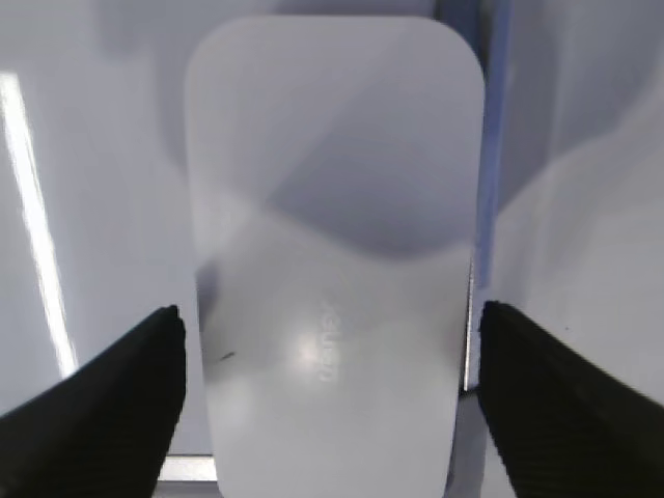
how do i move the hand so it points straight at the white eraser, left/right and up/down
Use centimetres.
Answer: Correction is 0.1 centimeters right and 2.5 centimeters up.
